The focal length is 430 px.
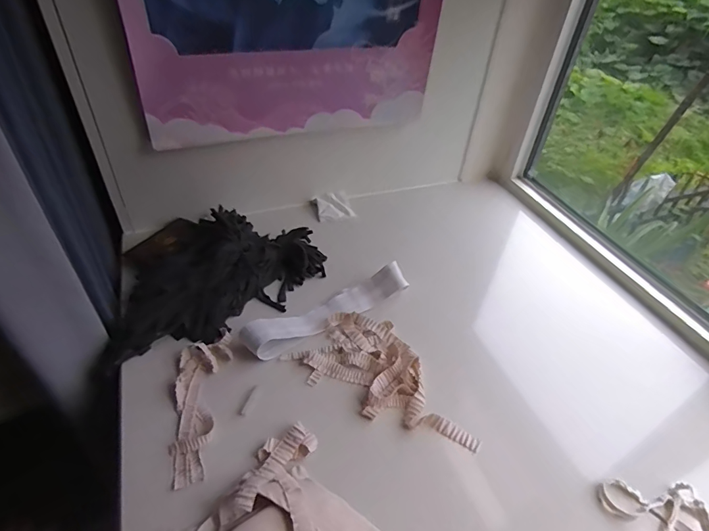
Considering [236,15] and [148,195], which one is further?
[148,195]

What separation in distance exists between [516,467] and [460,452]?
177 millimetres

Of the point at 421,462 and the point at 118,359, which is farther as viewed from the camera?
the point at 421,462

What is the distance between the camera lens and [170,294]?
2.249 feet

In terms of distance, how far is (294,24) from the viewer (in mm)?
720

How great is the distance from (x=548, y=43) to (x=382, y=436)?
87.4cm

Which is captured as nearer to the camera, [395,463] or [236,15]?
[236,15]

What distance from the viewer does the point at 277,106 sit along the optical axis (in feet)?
2.54

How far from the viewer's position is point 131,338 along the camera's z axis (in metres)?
0.64

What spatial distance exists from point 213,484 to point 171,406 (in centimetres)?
12.9

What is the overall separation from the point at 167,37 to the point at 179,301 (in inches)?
16.25

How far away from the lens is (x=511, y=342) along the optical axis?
1396 mm

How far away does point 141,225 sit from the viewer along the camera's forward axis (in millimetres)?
833

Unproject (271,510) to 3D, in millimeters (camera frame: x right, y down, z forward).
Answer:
(-89, 263, 462)

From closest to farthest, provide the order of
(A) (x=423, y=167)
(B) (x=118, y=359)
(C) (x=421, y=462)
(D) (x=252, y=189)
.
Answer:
(B) (x=118, y=359), (D) (x=252, y=189), (A) (x=423, y=167), (C) (x=421, y=462)

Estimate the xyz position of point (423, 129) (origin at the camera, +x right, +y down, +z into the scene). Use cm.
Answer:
(14.6, -28.9, 91.8)

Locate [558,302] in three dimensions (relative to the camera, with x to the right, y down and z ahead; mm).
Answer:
(624, 114, 1322)

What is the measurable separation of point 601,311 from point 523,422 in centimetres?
42.8

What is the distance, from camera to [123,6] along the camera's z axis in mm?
564

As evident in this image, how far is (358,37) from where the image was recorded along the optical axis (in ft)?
2.46

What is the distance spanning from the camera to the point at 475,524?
1392 millimetres

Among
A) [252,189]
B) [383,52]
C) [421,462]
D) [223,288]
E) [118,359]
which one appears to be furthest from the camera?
[421,462]

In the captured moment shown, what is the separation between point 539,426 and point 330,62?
4.001 ft
